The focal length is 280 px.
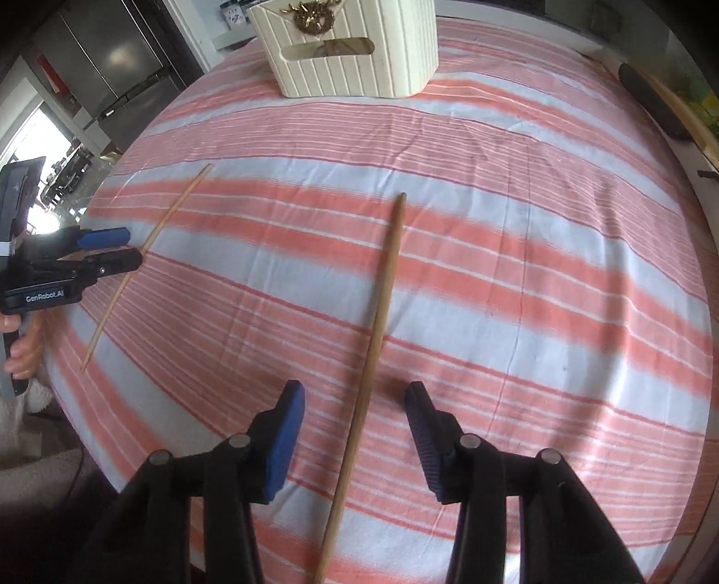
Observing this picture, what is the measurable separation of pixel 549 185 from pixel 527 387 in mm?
138

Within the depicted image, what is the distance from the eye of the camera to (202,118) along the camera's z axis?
0.922 feet

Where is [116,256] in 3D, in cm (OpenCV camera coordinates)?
(-18.9, -3.3, 15.7)

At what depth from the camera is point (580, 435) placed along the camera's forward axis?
0.092 m

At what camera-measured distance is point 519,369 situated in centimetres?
11.5

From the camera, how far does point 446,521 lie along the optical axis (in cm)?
9.1

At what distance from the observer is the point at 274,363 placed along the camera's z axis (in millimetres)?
136

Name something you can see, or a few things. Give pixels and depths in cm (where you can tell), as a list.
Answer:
- cream ribbed utensil holder (350,46)
- darker brown chopstick (382,298): 14.1 cm
- steel fridge (112,65)
- light chopstick (151,237): 19.9 cm
- wooden board (688,117)

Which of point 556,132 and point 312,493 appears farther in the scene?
point 556,132

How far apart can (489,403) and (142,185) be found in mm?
394

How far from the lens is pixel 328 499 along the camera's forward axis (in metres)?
0.104

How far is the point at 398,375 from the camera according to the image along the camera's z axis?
125mm

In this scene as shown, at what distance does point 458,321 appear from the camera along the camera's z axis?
0.130 m

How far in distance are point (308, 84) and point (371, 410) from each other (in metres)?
0.294

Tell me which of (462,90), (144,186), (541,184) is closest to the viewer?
(541,184)

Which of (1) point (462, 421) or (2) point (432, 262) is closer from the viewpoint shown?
(1) point (462, 421)

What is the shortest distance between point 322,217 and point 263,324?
74mm

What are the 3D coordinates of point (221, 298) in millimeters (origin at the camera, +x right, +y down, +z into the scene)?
(-84, 3, 157)
